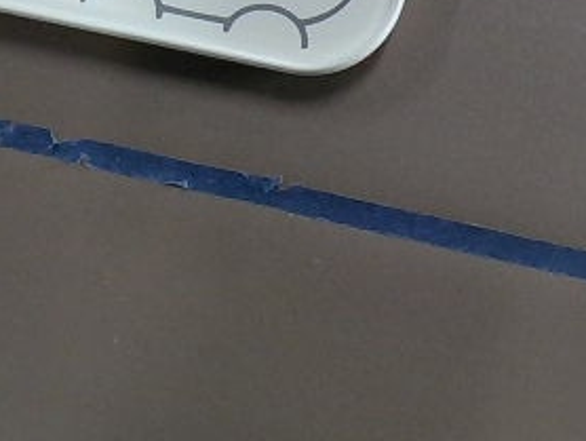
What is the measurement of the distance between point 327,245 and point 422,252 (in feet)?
0.11

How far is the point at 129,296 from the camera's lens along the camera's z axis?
35.3 cm

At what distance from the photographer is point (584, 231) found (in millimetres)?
326

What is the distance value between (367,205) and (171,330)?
82mm

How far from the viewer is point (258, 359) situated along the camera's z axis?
0.34 meters

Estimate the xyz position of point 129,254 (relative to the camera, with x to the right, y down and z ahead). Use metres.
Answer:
(-0.057, 0.012, 0.355)

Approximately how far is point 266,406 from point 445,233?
0.09 meters

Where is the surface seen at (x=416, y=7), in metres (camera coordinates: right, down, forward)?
(0.044, -0.076, 0.347)

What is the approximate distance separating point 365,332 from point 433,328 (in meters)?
0.02

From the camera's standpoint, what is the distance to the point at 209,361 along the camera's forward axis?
1.131 ft

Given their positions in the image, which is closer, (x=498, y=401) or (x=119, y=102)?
(x=498, y=401)

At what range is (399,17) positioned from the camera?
0.35 meters

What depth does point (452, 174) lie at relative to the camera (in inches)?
13.28

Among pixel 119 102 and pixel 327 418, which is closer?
pixel 327 418

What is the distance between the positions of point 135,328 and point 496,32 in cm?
16.4

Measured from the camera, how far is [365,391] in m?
0.33

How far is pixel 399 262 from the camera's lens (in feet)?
1.10

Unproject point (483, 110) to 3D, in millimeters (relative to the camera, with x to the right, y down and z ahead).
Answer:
(67, -39, 338)

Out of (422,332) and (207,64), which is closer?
(422,332)

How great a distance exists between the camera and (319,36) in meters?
0.35

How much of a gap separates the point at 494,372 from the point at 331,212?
0.260ft
